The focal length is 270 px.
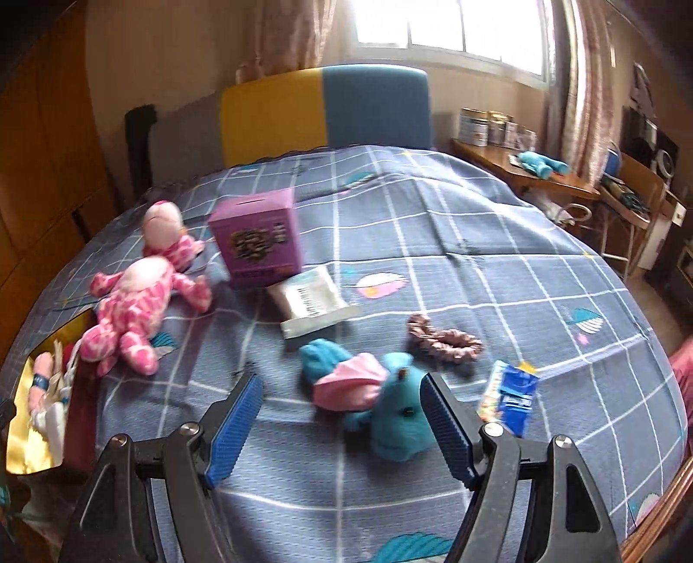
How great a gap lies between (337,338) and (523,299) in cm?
26.5

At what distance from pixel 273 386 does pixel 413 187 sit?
438 mm

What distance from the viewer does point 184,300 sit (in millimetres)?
354

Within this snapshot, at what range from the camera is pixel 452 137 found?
0.997 meters

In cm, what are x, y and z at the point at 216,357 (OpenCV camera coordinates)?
(-13.9, 6.1, 27.1)

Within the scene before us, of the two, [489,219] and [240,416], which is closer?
[240,416]

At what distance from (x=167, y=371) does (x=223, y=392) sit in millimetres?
91

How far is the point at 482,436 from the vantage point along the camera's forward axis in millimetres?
67

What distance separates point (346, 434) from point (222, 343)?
17.3 cm

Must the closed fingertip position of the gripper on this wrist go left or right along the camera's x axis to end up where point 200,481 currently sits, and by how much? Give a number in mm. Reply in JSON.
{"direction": "left", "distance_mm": 38}

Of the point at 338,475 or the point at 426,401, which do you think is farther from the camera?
the point at 338,475

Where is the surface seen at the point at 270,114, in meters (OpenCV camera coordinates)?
(-0.243, -0.650, 0.727)

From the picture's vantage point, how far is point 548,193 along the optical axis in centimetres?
69.5

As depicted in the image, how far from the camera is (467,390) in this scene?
0.770 ft

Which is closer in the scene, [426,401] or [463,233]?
[426,401]

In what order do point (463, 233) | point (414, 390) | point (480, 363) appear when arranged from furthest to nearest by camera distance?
1. point (463, 233)
2. point (480, 363)
3. point (414, 390)

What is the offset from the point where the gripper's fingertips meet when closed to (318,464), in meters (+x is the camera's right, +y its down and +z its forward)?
(-0.020, 0.103, 0.068)

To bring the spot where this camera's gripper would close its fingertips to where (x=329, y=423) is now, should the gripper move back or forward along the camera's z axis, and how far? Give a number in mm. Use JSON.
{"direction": "forward", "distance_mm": 96}

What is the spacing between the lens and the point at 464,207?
44.5cm

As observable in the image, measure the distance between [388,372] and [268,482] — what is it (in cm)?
14.1

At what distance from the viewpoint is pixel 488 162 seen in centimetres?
72.2

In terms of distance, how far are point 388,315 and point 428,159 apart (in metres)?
0.521

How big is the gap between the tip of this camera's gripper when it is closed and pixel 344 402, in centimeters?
10.0

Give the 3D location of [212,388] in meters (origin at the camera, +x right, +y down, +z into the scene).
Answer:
(-0.134, 0.090, 0.245)

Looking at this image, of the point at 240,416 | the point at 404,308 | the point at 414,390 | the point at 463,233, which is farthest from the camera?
the point at 463,233

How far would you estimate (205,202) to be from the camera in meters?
0.608

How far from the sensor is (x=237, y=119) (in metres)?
0.729
